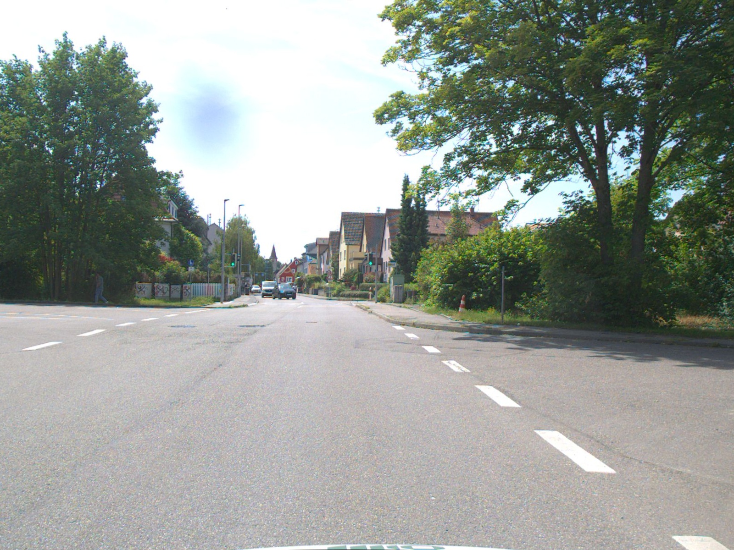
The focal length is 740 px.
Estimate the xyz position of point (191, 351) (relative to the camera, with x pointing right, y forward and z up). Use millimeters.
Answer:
(-3430, 14432, -1428)

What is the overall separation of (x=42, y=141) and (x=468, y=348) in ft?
113

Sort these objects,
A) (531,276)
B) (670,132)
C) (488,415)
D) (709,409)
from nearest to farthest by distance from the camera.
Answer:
(488,415) < (709,409) < (670,132) < (531,276)

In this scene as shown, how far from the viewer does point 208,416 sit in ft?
25.8

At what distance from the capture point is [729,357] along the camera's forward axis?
569 inches

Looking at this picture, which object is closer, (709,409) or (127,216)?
(709,409)

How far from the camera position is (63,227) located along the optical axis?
39519 millimetres

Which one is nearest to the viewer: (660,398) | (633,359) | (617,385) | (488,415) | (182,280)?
(488,415)

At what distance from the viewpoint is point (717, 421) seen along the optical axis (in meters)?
8.23

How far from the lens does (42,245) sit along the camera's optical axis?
132 ft

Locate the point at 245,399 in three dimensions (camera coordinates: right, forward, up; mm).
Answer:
(-1456, 8850, -1429)

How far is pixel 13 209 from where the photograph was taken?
38.3 meters

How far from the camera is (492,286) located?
2873 centimetres

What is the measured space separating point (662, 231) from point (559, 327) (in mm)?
9590

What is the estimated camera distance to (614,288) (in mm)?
20943

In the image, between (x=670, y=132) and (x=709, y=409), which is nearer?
(x=709, y=409)

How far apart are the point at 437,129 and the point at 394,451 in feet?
59.8

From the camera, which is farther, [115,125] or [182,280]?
[182,280]

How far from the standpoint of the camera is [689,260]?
24967 millimetres

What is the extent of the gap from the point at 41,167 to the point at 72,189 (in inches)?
105

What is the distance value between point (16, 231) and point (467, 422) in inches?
1415

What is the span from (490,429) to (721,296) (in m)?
21.9

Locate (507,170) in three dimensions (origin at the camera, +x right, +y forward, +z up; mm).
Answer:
(4698, 24988, 3353)
